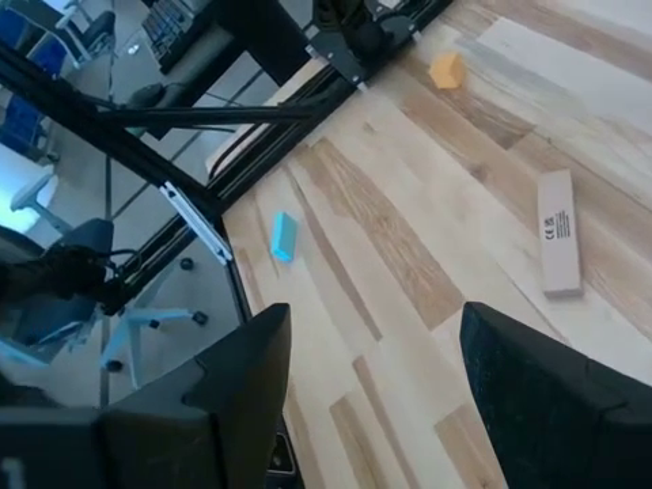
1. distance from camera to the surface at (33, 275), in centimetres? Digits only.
71.2
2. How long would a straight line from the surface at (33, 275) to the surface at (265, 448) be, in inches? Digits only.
30.7
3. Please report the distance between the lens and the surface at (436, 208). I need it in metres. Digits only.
0.491
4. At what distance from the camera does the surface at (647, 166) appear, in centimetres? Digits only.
37.6
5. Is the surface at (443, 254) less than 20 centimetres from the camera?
no
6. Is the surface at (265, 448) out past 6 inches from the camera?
no
